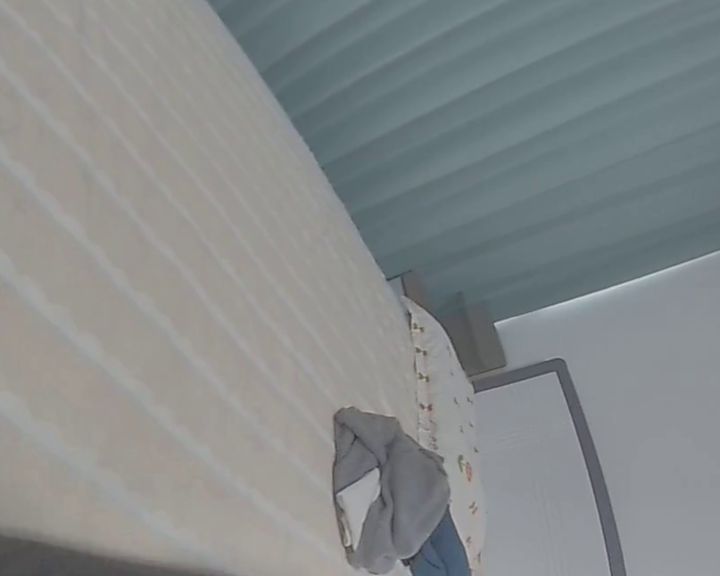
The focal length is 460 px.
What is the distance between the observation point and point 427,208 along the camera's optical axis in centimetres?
168.4

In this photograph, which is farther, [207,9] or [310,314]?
[207,9]

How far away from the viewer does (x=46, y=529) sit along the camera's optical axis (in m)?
0.191

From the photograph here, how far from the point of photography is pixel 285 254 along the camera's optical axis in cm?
72.0

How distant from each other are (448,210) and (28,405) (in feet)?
5.240

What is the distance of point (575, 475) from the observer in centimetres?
136.8

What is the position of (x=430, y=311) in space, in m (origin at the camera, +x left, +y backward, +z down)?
(-0.283, -1.956, 0.090)

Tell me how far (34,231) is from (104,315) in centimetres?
8.1

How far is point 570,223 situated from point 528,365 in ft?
1.707

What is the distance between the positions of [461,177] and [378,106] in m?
0.364

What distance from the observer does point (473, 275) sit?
1.937m

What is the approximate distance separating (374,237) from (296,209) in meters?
0.885

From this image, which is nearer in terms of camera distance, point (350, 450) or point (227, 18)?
point (350, 450)

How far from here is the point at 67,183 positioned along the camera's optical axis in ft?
1.040

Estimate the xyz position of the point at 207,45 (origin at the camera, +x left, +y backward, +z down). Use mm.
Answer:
(252, -820, -472)

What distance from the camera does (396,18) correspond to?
4.318ft

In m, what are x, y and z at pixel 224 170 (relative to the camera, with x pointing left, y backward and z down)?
(0.178, -0.628, -0.167)

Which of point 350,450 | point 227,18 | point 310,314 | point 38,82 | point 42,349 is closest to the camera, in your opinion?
point 42,349

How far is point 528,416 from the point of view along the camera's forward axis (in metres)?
1.592

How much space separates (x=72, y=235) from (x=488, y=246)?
5.402 ft

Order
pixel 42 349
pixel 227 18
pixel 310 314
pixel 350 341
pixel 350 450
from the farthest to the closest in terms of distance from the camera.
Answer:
pixel 227 18 → pixel 350 341 → pixel 310 314 → pixel 350 450 → pixel 42 349

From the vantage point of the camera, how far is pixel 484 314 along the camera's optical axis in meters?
1.997

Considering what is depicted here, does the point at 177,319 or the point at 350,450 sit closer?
the point at 177,319
